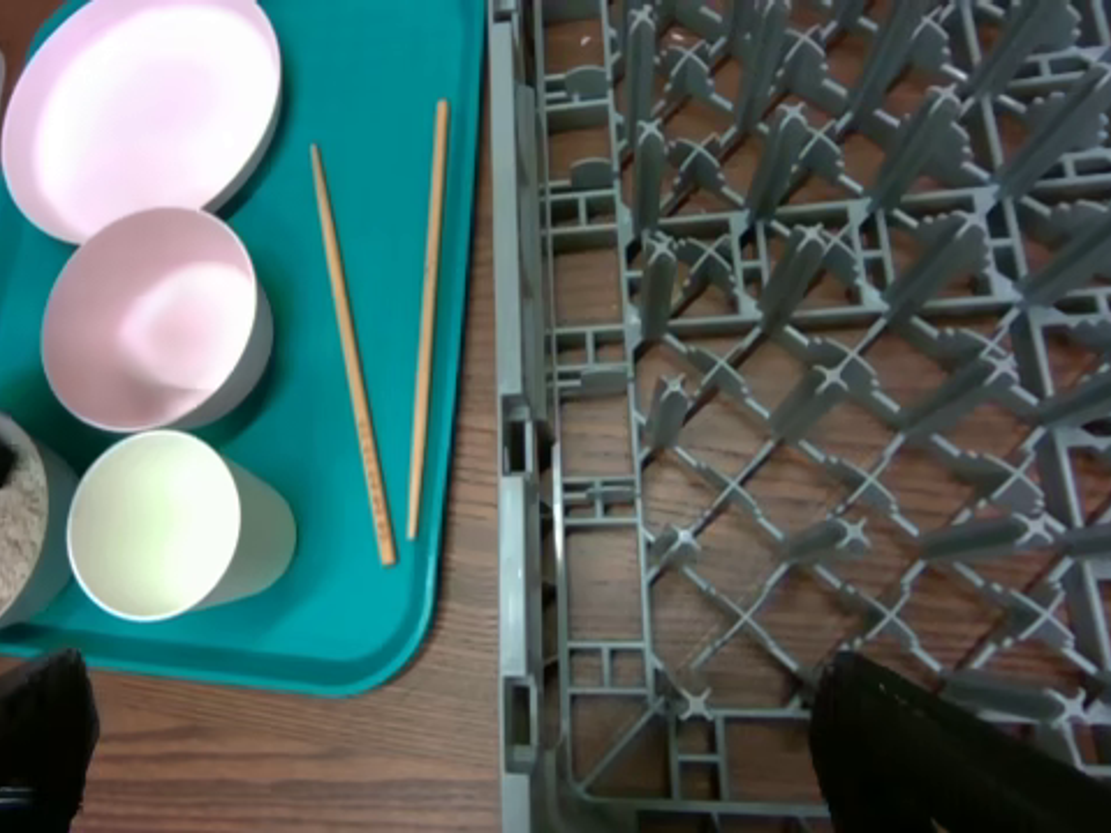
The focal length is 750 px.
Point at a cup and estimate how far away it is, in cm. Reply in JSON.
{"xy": [181, 535], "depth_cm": 31.9}
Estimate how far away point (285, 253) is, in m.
0.419
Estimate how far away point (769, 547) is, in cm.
32.8
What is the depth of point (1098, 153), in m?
0.324
